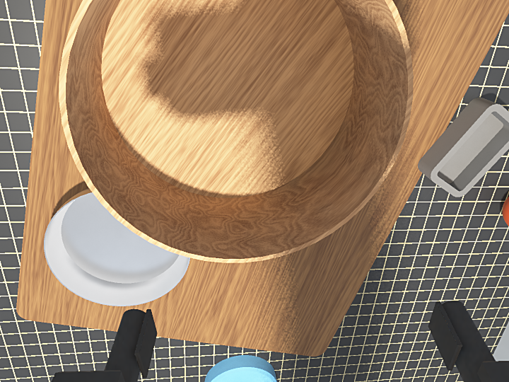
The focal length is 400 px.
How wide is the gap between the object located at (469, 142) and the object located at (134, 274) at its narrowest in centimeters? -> 23.3 centimeters
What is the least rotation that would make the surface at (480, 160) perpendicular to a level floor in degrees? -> 0 deg
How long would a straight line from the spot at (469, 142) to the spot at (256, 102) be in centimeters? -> 21.1 centimeters
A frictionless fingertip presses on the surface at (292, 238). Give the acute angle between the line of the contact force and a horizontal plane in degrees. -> 0 deg
